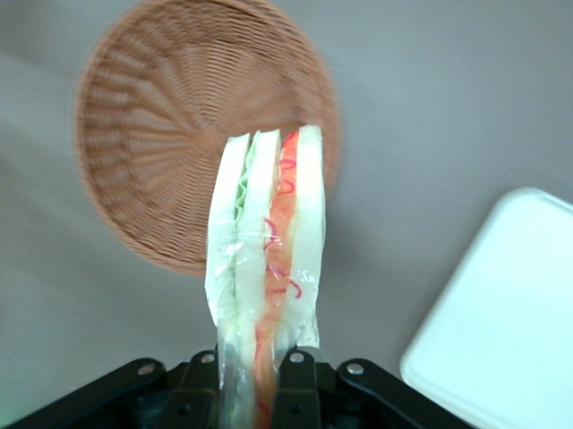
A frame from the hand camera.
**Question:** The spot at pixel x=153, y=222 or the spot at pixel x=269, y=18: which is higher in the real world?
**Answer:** The spot at pixel x=269, y=18

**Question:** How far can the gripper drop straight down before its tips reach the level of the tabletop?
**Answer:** 0.253 m

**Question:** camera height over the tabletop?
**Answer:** 0.403 m

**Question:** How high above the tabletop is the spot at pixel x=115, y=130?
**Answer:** 0.017 m

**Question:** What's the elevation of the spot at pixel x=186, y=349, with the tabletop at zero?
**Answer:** 0.000 m

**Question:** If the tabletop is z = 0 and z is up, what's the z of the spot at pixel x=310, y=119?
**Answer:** 0.029 m

